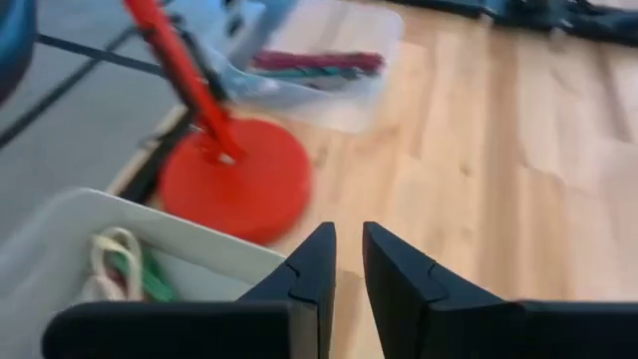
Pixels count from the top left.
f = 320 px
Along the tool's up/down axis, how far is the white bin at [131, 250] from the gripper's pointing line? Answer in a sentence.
On the wrist cam picture, the white bin at [131, 250] is away from where the fingers aim, vertically, by 9.2 centimetres down.

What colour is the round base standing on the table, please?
Bright red or red-orange

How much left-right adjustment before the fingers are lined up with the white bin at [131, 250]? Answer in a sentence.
The left-right offset of the white bin at [131, 250] with respect to the end effector is 17.2 centimetres left.

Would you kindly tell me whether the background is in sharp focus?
No, the background looks blurry.

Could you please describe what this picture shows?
A dark two-fingered gripper is held over a wooden tabletop with a round-based stand and open containers holding small items.

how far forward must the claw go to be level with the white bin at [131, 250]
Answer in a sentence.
The forward distance from the fingertips along the gripper's axis to the white bin at [131, 250] is 13.9 centimetres.

